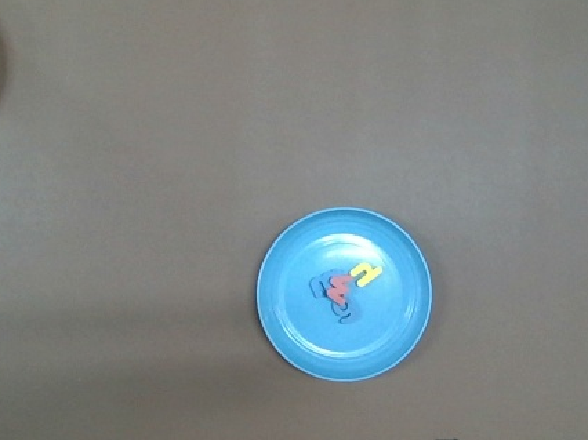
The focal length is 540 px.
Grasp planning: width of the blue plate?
19.8 centimetres.
